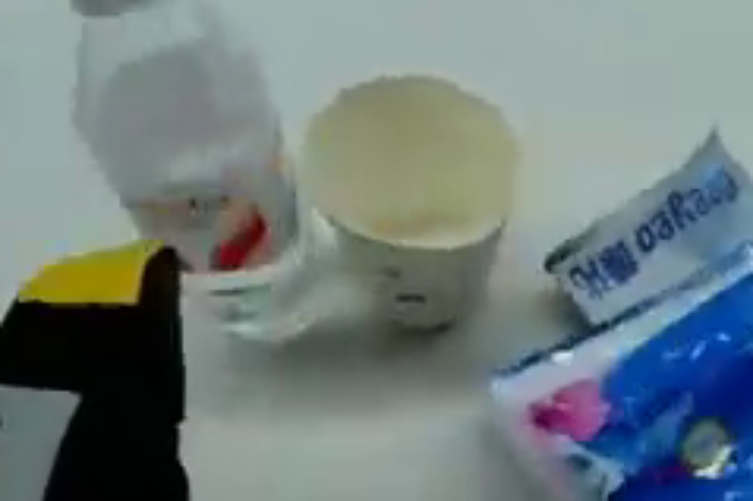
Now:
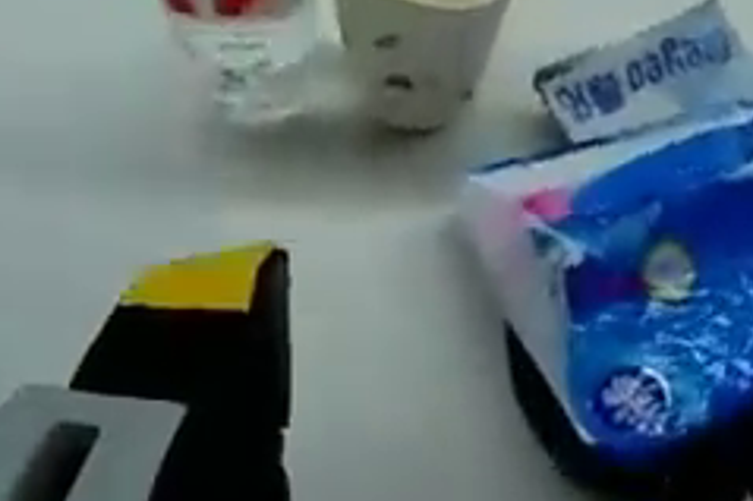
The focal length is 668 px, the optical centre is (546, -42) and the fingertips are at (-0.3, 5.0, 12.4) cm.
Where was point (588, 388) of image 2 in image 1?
out of view
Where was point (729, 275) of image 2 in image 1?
out of view
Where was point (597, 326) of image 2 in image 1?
out of view
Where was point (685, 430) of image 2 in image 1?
out of view
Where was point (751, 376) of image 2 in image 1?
out of view
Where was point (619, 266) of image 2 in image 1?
[657, 461]
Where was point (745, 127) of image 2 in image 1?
out of view
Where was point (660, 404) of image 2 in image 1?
out of view
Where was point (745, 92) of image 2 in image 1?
out of view
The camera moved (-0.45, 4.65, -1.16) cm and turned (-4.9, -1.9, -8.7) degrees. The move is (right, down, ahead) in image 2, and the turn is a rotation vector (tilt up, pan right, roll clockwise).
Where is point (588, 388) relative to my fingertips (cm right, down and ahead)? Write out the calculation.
In image 1: out of view, so can't triangulate
Depth by eye ≈ 14.6 cm
Right of the camera ≈ 1.1 cm
Down from the camera ≈ 11.1 cm
Offset = (right, down, depth) − fingertips = (1.1, 11.1, 14.6) − (-0.3, 5.0, 12.4) = (1.4, 6.1, 2.2) cm
Would the fingertips close on that exact spot? no
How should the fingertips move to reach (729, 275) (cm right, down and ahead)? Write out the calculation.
In image 1: out of view, so can't triangulate
Depth by eye ≈ 18.3 cm
Right of the camera ≈ 5.6 cm
Down from the camera ≈ 9.7 cm
Offset = (right, down, depth) − fingertips = (5.6, 9.7, 18.3) − (-0.3, 5.0, 12.4) = (5.9, 4.7, 5.9) cm
Would the fingertips close on that exact spot? no
